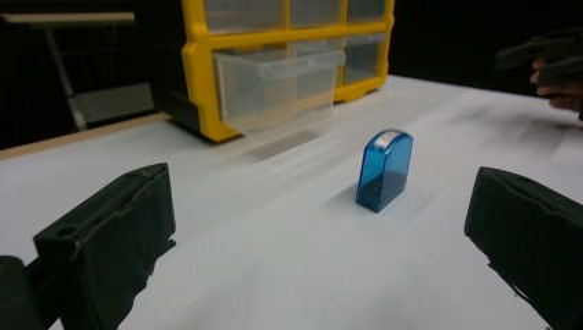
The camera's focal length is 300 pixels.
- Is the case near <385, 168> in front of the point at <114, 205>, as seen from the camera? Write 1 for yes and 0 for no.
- 0
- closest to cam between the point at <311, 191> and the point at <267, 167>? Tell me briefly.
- Should be the point at <311, 191>.
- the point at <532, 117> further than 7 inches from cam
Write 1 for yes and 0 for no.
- 1
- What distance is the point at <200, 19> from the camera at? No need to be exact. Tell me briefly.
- About 12 inches.
